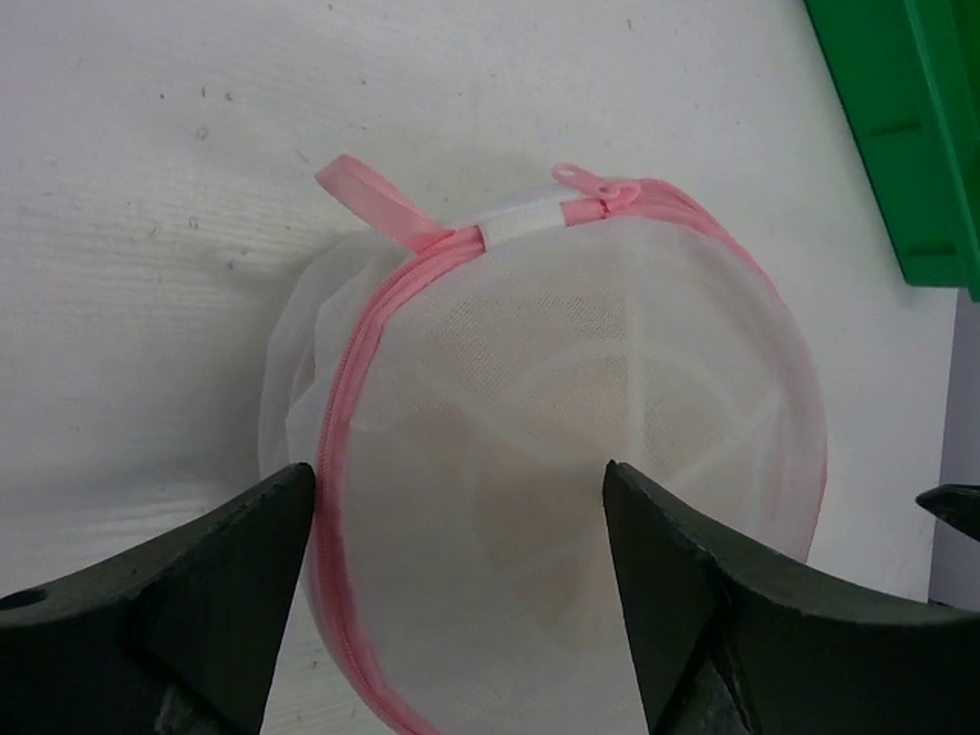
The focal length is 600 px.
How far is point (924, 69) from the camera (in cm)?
39.0
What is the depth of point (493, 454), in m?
0.146
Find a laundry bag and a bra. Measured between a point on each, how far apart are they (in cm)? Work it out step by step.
Laundry bag: pixel (613, 383), depth ≈ 15.5 cm
Bra: pixel (536, 513), depth ≈ 15.0 cm
Offset in the image plane ≈ 3.8 cm
Depth offset = 15.5 - 15.0 = 0.5 cm
Straight-line distance = sqrt(offset in the image plane^2 + depth offset^2) = sqrt(3.8^2 + 0.5^2) = 3.8 cm
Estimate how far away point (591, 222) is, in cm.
15.5
